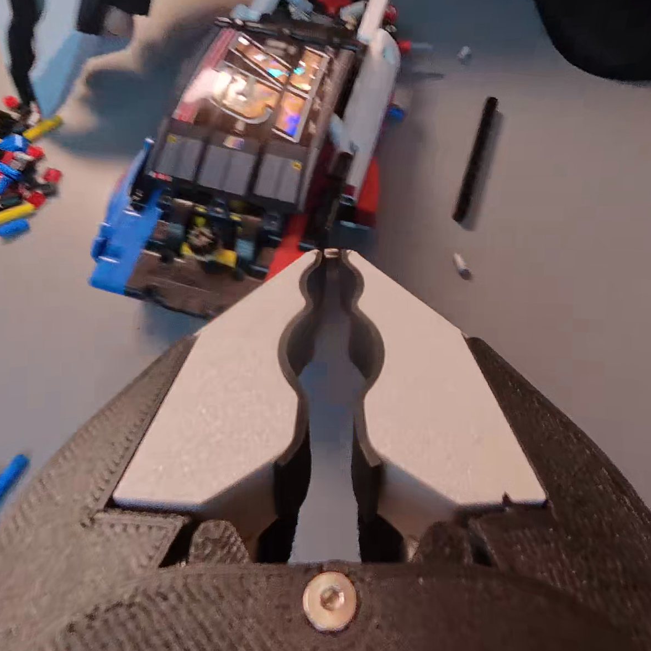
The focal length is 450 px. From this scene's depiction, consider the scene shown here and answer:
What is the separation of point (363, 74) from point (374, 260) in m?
0.095

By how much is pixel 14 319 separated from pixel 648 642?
271mm

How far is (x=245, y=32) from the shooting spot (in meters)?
0.201

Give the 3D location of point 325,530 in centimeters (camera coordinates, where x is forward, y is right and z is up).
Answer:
(20.0, 0.1, -8.8)

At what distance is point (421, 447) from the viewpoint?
2.90 inches

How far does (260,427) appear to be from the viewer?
77 mm

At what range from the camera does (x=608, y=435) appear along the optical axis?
0.679 feet

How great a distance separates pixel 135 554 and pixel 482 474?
0.050 metres

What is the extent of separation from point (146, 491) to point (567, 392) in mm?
204

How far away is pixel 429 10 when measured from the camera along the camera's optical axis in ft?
0.964

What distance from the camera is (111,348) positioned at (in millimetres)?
228

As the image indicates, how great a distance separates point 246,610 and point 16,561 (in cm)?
3.2

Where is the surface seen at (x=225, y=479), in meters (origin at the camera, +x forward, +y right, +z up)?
(0.069, -0.015, -0.023)

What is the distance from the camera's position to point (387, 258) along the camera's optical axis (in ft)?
0.783

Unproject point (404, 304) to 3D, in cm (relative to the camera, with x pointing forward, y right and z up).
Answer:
(10.7, 1.9, 0.6)

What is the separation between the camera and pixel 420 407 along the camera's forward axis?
3.16 inches

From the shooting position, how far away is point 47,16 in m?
0.218
